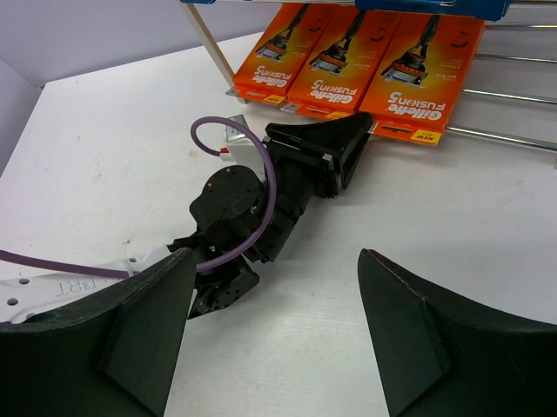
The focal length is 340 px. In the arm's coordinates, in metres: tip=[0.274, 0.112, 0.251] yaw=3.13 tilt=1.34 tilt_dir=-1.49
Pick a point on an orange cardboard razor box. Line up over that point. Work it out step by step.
Orange cardboard razor box: at (411, 97)
Spot straight below the gripper: (360, 323)
Error right in the picture ≈ 0.092 m
Error up in the picture ≈ 0.241 m
Picture right, in the arm's axes = (cos(yaw), sin(yaw)) = (cos(3.13), sin(3.13)) = (-1.000, 0.012)
Picture up, in the arm's axes = (-sin(yaw), cos(yaw)) = (-0.012, -1.000)
Move = error right · picture right + error up · picture up = 0.092 · (-1.000, 0.012) + 0.241 · (-0.012, -1.000) = (-0.095, -0.240) m
New position = tip + move = (0.274, 0.112) + (-0.095, -0.240) = (0.179, -0.128) m
Distance to move = √((-0.095)² + (-0.240)²) = 0.258 m
Lined up before the move (within 0.02 m)? 0.258 ≥ 0.02, so no
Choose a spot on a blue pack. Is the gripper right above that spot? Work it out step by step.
Blue pack: at (484, 13)
Spot straight below the gripper: (360, 323)
Error right in the picture ≈ 0.133 m
Error up in the picture ≈ 0.174 m
Picture right, in the arm's axes = (cos(yaw), sin(yaw)) = (cos(3.13), sin(3.13)) = (-1.000, 0.012)
Picture up, in the arm's axes = (-sin(yaw), cos(yaw)) = (-0.012, -1.000)
Move = error right · picture right + error up · picture up = 0.133 · (-1.000, 0.012) + 0.174 · (-0.012, -1.000) = (-0.135, -0.172) m
New position = tip + move = (0.274, 0.112) + (-0.135, -0.172) = (0.139, -0.060) m
Distance to move = √((-0.135)² + (-0.172)²) = 0.219 m
Lined up (within 0.02 m)? 0.219 ≥ 0.02, so no
